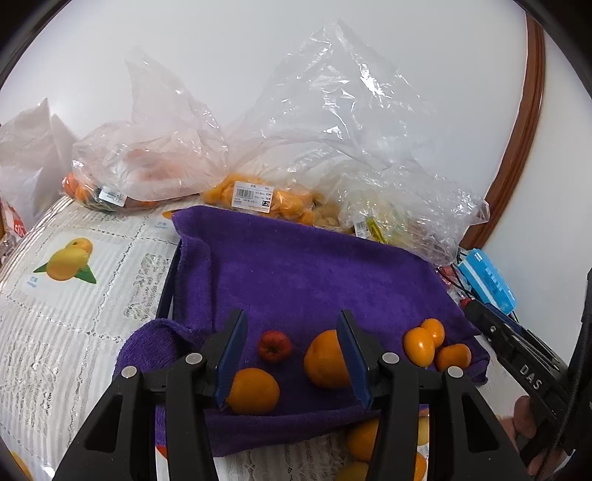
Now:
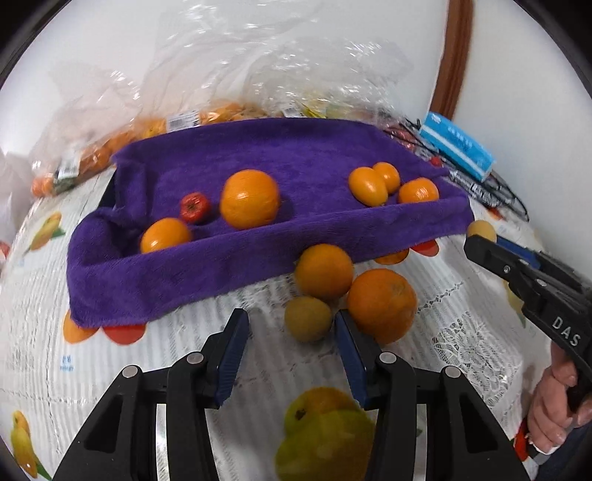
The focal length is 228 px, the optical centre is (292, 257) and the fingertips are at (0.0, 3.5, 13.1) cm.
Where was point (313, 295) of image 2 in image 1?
[361, 461]
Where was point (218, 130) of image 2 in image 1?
[292, 232]
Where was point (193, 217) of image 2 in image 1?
[273, 359]
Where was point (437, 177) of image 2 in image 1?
[472, 336]
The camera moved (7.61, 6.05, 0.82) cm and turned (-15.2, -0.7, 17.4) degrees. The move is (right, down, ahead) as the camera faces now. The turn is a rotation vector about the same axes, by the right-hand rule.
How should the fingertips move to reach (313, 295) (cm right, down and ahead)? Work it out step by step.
Match in image 1: (361, 461)
Lens distortion: too large to triangulate
Estimated depth ~ 12.3 cm
Right of the camera = (x - centre x) * depth / focal length = (313 - 292) * 12.3 / 228 = 1.1 cm
Down from the camera = (y - centre y) * depth / focal length = (295 - 257) * 12.3 / 228 = 2.1 cm
Offset = (right, down, depth) - fingertips = (1.1, 2.1, 12.3) - (0.0, 3.5, 13.1) = (1.1, -1.4, -0.8) cm
Between the fingers? maybe
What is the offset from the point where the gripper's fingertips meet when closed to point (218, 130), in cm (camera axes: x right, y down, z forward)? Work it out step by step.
Match in image 1: (292, 232)
Lens distortion: too large to triangulate
Estimated depth ~ 23.7 cm
Right of the camera ~ -9.0 cm
Down from the camera ~ -15.5 cm
Offset = (right, down, depth) - fingertips = (-9.0, -15.5, 23.7) - (0.0, 3.5, 13.1) = (-9.0, -19.0, 10.6) cm
Between the fingers? no
